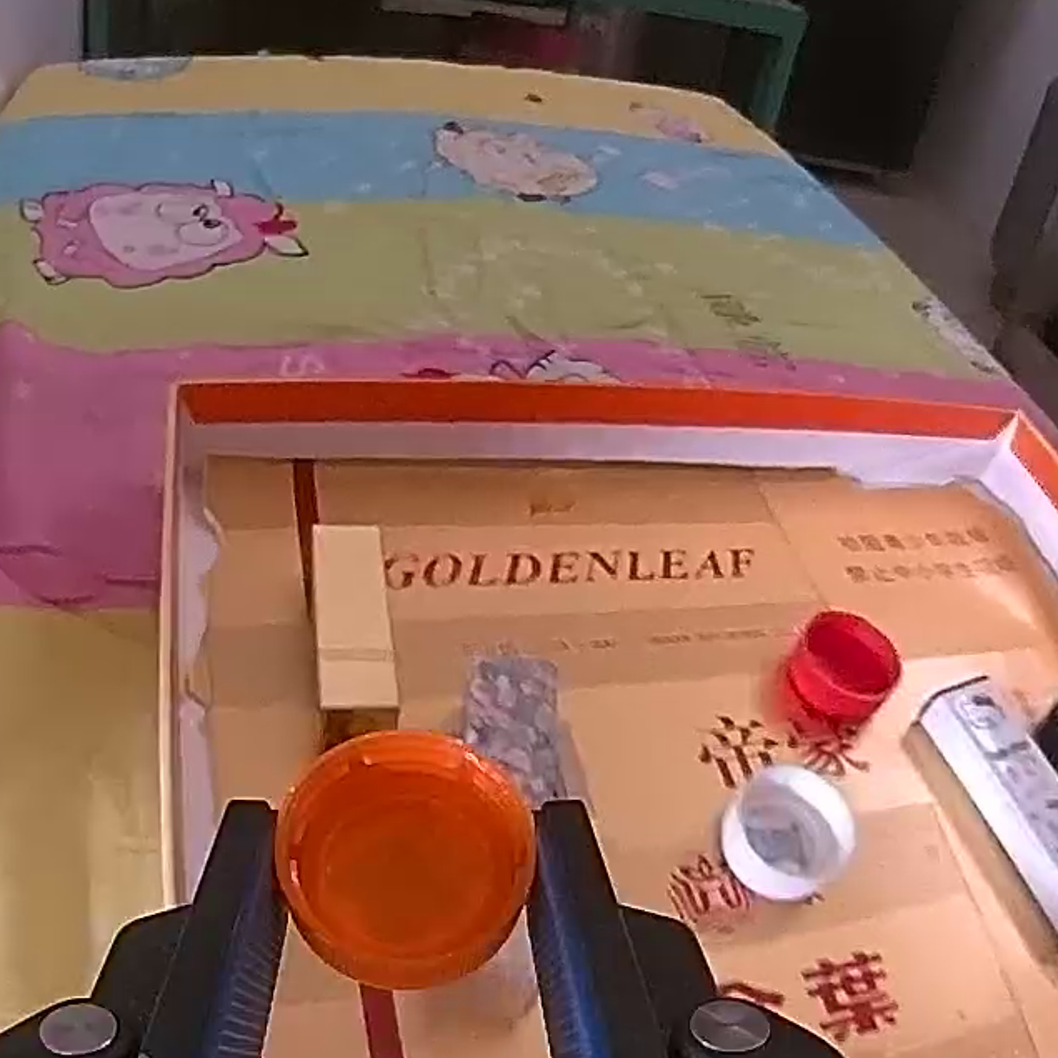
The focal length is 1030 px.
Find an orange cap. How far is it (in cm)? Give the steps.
Pixel: (409, 878)
Endpoints: (406, 730), (406, 990)
Span in the image = 990 - 730 = 260 px
True span ≈ 3.1 cm
Distance = focal length * true span / span in the image = 1030 * 3.1 / 260 = 12.3 cm
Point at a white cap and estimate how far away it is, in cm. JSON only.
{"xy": [787, 833], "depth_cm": 21.5}
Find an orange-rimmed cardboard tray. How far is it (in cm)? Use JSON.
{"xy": [600, 404], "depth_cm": 30.4}
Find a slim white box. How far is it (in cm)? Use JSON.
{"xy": [1025, 812], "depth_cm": 22.5}
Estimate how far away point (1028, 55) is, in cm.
181.7
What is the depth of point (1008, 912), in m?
0.216
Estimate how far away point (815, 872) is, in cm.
20.9
